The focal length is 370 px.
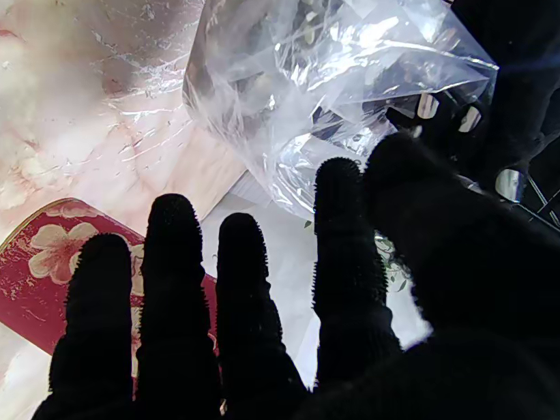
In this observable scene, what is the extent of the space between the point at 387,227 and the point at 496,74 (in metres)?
0.167

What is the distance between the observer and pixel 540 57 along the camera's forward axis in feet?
0.667

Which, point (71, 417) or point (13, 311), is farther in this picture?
point (13, 311)

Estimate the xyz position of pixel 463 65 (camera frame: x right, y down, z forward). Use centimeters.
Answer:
(9.0, -7.2, 19.3)

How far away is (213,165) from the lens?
0.640 meters

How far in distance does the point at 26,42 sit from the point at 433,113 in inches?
8.20

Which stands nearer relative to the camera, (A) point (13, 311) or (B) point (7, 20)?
(B) point (7, 20)

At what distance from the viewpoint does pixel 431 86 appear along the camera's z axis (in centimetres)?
19.2

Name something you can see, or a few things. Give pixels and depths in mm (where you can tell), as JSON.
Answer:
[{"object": "bag", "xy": [314, 58]}, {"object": "tin", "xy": [35, 270], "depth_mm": 223}]

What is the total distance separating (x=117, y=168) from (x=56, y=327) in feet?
0.482

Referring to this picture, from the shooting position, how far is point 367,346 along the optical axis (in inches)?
4.23

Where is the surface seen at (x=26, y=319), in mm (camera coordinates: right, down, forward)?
(-164, 71, 225)

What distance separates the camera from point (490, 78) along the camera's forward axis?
0.200 metres

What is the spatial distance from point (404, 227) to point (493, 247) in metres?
0.015

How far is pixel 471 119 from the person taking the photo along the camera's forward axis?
0.201 meters

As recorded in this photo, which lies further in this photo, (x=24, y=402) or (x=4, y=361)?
(x=24, y=402)

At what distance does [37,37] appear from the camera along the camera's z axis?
0.176 m

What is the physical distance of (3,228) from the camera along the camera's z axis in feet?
0.705
